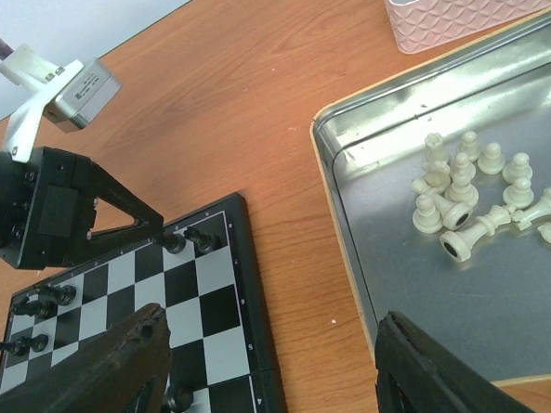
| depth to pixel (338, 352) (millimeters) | 236 |
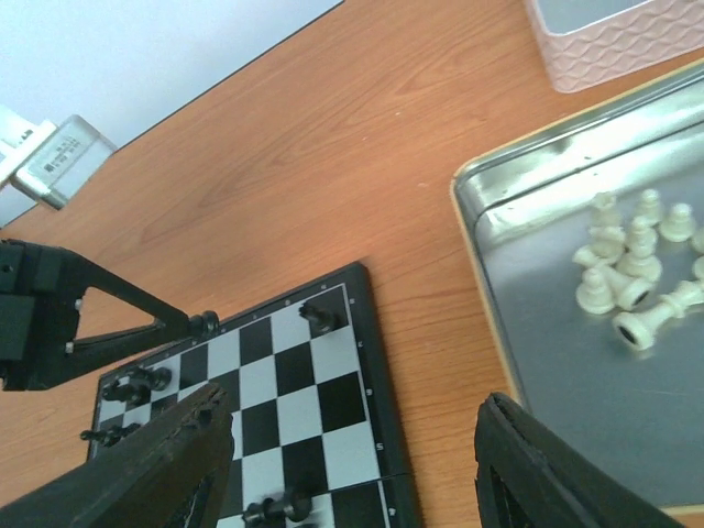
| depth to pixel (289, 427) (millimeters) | 277 |
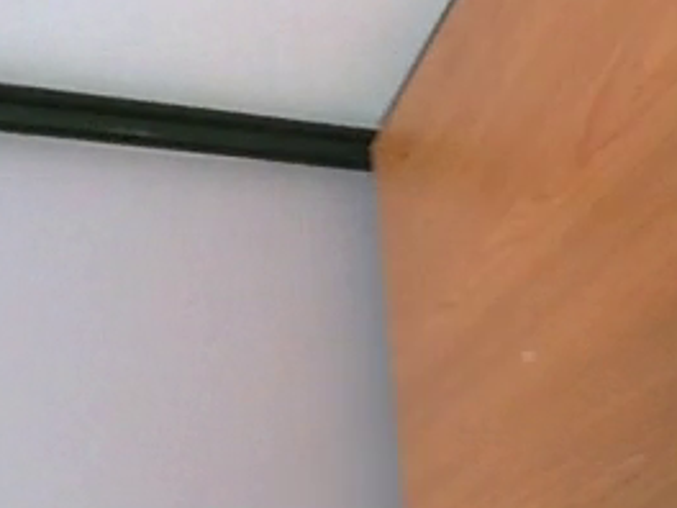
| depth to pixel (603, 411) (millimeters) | 481 |
